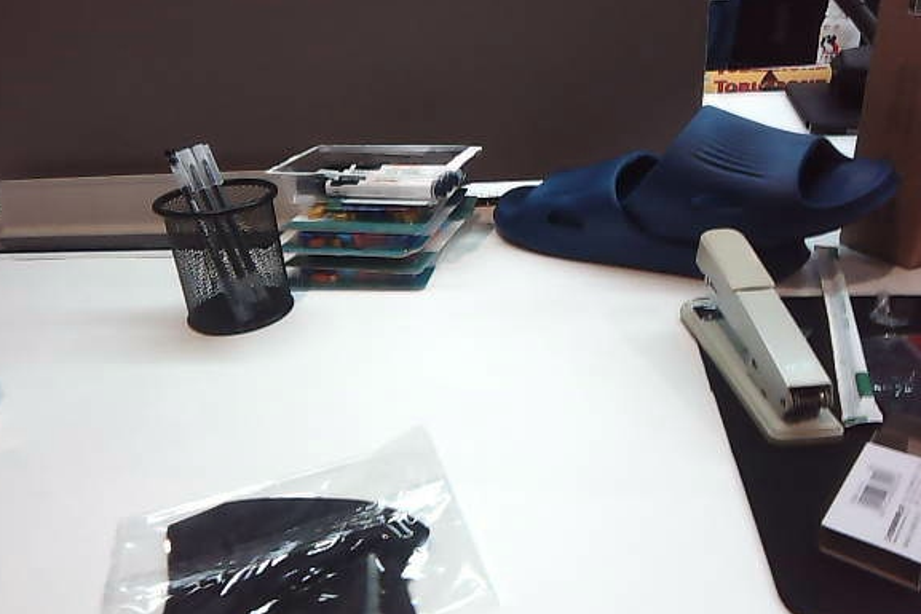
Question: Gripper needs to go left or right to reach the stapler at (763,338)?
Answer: For the stapler at (763,338), it's right.

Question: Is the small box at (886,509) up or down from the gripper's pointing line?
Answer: Go down.

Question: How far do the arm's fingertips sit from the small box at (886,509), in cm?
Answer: 29 cm in a straight line.

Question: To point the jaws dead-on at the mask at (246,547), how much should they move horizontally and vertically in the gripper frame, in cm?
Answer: Move the gripper 9 cm left and 20 cm down.

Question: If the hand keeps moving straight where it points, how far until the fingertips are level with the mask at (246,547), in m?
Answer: 0.17 m ahead.

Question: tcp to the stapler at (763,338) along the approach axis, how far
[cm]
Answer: 26 cm forward.

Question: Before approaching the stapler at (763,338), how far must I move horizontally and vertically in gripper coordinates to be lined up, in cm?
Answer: Go 17 cm right and 14 cm down.

